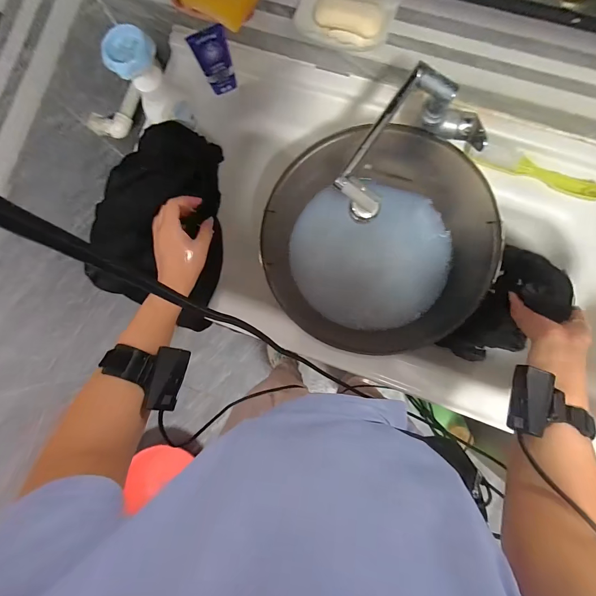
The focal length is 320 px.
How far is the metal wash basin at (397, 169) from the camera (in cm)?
56.7
